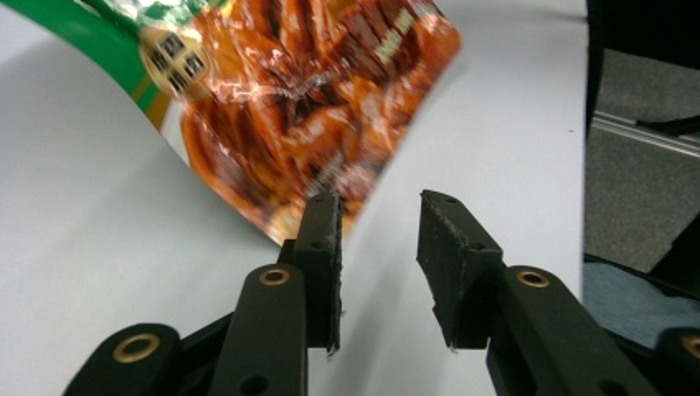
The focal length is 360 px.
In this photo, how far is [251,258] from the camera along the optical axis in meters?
0.14

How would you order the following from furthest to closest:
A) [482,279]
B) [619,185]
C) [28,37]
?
[619,185]
[28,37]
[482,279]

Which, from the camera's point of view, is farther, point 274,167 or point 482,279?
point 274,167

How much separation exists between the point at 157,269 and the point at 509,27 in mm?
270

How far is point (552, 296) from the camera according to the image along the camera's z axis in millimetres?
63

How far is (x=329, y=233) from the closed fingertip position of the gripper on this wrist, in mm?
37

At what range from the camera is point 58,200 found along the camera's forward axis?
0.512 ft

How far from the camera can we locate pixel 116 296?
0.432 feet

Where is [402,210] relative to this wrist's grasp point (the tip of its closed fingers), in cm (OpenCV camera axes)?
(1.3, -0.1, 4.6)

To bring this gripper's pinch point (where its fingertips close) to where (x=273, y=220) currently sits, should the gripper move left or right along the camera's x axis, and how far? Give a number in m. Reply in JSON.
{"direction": "left", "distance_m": 0.041}

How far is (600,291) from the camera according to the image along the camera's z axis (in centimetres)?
24.7

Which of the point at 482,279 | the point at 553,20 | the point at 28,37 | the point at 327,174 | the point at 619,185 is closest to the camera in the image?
the point at 482,279

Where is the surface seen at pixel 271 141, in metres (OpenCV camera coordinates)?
(-0.032, -0.024, 0.150)

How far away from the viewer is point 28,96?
195 mm

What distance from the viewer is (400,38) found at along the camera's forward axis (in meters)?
0.19

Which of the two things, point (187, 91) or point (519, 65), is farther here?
point (519, 65)

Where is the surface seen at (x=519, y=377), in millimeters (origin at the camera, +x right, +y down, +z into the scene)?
(31, 32, 64)

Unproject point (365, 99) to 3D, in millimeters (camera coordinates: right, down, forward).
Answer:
(9, -49, 178)

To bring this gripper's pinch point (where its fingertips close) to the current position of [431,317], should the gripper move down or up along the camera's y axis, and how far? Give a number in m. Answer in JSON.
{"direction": "down", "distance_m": 0.038}

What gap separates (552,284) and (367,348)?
7.4cm

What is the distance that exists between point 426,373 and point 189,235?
0.348 feet

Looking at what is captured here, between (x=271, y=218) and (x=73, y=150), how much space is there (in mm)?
112

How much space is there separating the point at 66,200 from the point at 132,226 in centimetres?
3.6

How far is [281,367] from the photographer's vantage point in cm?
4.8

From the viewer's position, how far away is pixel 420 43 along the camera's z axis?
19.8 cm

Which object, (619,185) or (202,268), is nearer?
(202,268)

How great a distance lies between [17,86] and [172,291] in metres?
0.17
